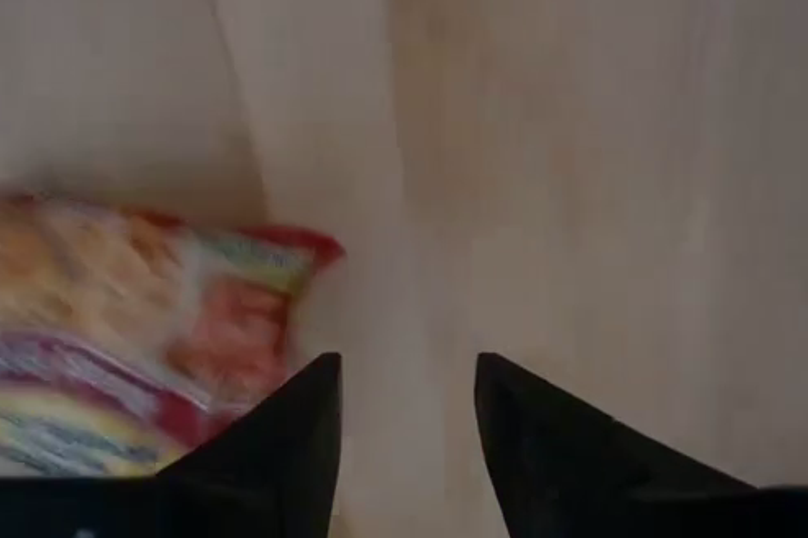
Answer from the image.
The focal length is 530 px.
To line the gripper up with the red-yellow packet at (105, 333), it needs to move 8.2 centimetres left.
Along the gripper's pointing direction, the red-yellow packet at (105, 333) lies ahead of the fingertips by 3.3 centimetres.
